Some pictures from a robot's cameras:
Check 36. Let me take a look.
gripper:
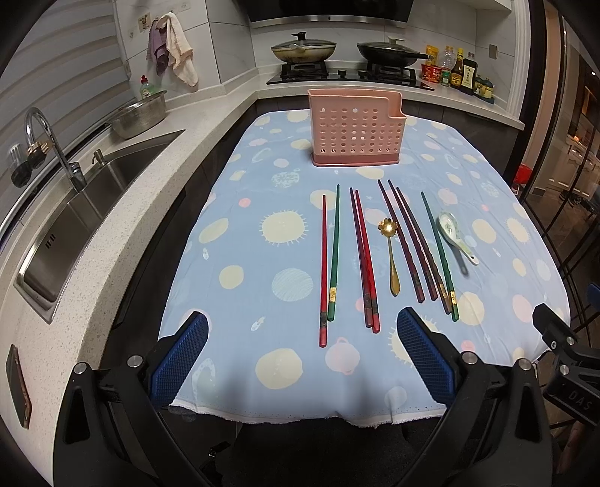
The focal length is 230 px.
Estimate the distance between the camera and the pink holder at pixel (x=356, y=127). 371 millimeters
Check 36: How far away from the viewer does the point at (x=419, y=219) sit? 328 millimeters
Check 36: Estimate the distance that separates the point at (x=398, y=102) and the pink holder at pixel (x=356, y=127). 123 millimeters
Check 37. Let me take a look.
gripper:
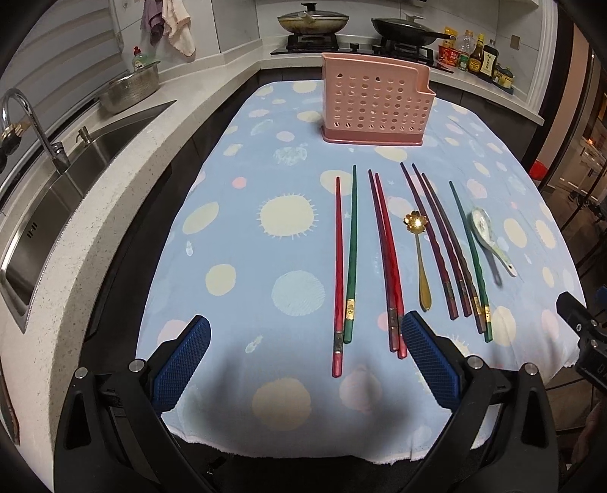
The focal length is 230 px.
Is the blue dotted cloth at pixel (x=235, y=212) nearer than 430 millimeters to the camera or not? yes
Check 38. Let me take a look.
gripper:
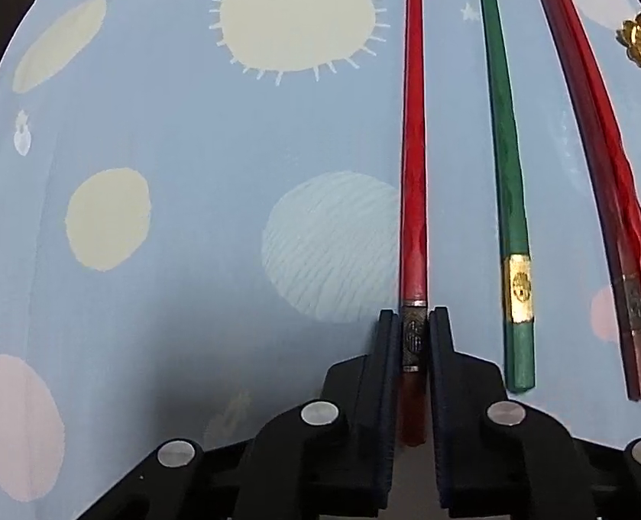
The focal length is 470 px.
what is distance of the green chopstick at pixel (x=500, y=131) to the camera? 144 millimeters
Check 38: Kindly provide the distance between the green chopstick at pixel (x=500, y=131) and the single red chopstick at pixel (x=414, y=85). 34 millimeters
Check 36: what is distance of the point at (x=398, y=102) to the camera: 372 millimeters
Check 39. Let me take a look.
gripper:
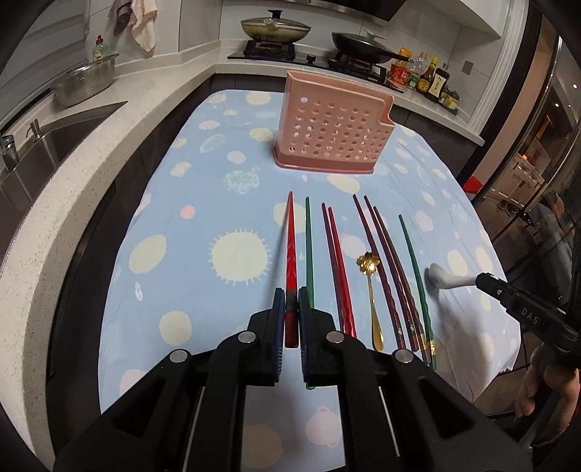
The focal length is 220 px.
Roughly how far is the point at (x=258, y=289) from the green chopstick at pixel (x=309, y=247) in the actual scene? 80 millimeters
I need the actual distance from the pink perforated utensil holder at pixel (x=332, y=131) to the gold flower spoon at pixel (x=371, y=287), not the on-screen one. 222 millimeters
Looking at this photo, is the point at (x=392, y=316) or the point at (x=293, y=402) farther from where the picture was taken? the point at (x=392, y=316)
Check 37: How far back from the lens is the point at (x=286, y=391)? 162 millimeters
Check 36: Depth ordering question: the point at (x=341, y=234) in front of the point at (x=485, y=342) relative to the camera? no
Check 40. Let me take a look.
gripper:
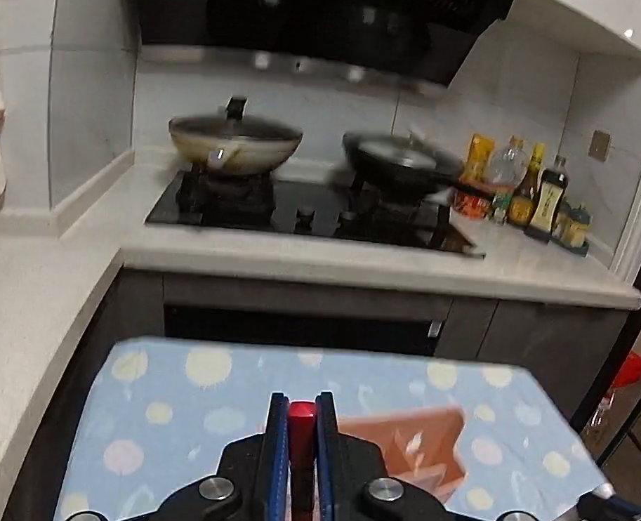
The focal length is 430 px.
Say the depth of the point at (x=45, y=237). 689 millimeters
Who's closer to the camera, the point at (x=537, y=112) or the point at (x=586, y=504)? the point at (x=586, y=504)
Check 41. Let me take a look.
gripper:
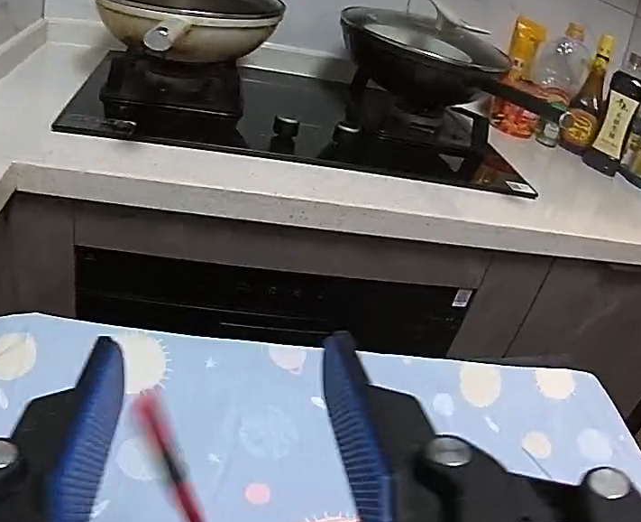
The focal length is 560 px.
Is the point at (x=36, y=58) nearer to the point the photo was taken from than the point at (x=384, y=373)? no
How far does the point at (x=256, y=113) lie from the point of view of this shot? 880 millimeters
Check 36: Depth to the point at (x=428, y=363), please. 73 millimeters
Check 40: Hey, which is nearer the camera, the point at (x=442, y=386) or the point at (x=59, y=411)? the point at (x=59, y=411)
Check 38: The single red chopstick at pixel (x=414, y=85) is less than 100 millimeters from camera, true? no
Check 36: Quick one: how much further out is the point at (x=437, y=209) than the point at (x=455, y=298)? 106 millimeters
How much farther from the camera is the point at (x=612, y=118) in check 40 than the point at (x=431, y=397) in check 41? 585 millimeters
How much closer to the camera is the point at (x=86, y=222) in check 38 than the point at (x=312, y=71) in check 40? 998 millimeters
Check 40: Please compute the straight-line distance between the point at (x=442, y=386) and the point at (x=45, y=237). 738 millimeters
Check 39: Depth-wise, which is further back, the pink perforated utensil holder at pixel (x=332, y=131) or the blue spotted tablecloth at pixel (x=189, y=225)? the pink perforated utensil holder
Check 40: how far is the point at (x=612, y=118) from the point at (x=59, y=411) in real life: 1578 millimeters
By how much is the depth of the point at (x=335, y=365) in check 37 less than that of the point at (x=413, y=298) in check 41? 656 millimeters
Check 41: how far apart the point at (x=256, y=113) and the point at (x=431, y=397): 558 millimeters
